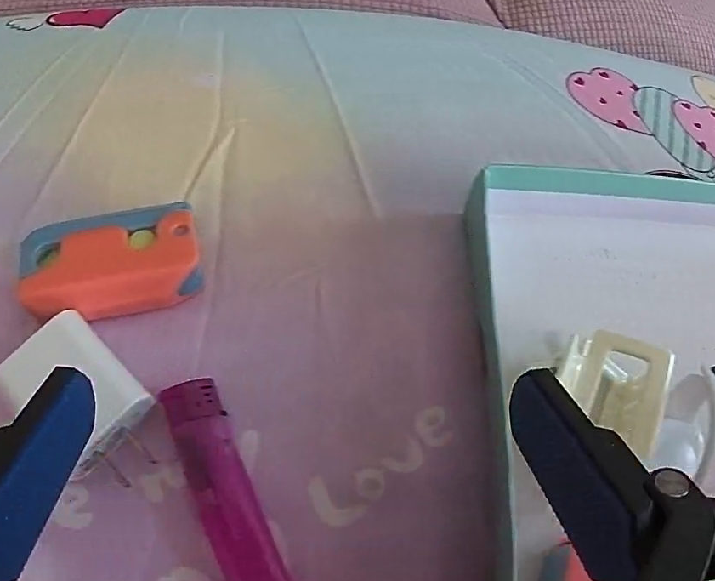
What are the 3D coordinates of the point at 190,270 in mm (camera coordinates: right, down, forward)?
(-58, -7, 176)

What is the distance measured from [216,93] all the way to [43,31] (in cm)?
13.9

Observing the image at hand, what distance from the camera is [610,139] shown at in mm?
257

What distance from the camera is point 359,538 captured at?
0.522ft

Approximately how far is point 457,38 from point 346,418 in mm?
233

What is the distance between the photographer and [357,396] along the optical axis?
181 millimetres

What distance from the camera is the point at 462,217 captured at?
221 millimetres

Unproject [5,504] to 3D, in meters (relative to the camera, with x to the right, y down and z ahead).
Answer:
(-0.055, 0.037, 0.065)

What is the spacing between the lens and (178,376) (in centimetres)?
17.5

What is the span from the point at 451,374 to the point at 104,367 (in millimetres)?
120

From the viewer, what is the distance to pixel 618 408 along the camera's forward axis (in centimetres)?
15.8

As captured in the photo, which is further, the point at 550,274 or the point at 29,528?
the point at 550,274

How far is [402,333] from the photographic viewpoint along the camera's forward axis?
193 mm

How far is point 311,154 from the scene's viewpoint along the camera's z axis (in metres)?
0.23

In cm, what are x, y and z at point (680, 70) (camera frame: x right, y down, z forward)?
(25.3, -15.6, 31.8)

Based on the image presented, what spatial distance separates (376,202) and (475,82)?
0.11 meters

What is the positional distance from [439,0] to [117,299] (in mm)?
320

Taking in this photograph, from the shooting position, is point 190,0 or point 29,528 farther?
point 190,0

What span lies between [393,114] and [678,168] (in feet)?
0.56

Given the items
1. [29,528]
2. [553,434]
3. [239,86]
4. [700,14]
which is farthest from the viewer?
[700,14]

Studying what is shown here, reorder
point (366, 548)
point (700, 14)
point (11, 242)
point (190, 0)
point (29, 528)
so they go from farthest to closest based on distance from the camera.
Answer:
point (700, 14)
point (190, 0)
point (11, 242)
point (366, 548)
point (29, 528)

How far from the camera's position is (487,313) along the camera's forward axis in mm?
178

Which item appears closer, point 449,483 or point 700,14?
point 449,483
